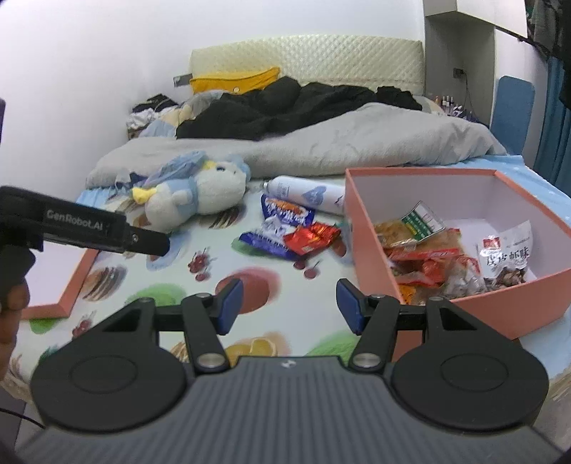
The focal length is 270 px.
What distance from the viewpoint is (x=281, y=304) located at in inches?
13.63

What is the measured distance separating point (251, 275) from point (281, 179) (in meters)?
0.240

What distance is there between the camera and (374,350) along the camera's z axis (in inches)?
2.39

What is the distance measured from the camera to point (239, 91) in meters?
1.666

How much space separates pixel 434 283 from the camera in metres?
0.291

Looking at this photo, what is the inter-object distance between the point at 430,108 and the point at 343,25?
92.8 centimetres

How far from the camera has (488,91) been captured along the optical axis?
1.372 m

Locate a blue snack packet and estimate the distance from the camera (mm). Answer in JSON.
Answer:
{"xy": [282, 228], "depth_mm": 466}

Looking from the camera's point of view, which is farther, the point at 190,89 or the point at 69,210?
the point at 190,89

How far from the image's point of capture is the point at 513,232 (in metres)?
0.340

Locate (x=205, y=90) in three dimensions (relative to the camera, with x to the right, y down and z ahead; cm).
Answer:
(-61.4, -95.2, 166.6)

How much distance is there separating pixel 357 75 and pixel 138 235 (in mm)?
1983

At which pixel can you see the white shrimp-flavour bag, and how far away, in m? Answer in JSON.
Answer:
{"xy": [507, 253], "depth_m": 0.339}

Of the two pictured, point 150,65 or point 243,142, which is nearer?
point 243,142

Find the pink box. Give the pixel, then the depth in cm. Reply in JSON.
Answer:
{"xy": [507, 303], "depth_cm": 17.7}

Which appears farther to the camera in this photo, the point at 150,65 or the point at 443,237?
the point at 150,65

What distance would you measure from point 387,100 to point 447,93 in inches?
35.64

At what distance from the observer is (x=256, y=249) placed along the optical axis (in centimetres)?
45.2

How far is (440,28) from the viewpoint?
4.654ft

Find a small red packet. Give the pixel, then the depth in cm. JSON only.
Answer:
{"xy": [311, 236], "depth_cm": 44.9}

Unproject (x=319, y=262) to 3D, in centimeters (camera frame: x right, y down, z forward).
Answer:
(4.6, 6.3, 41.4)
